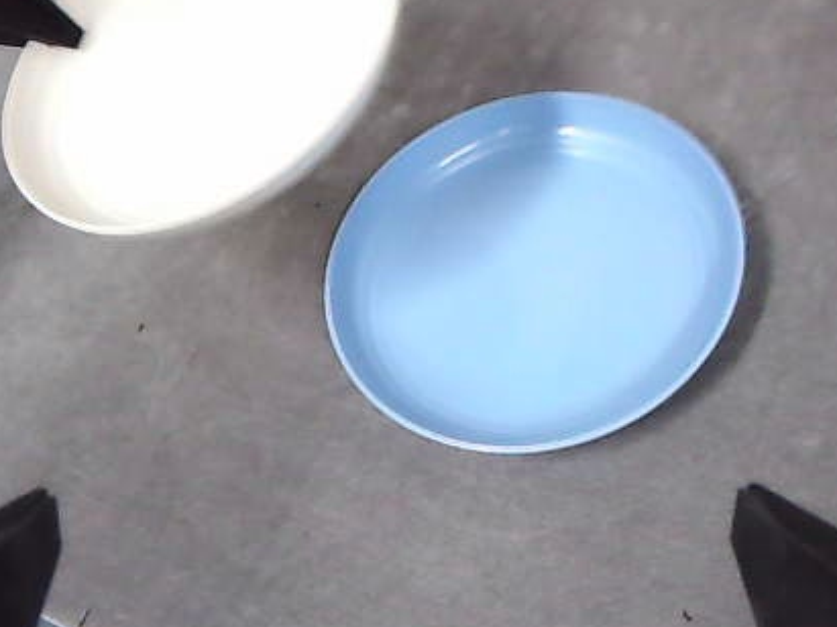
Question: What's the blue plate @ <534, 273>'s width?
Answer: ~7.9 inches.

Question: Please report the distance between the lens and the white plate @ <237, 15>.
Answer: ~17.1 inches.

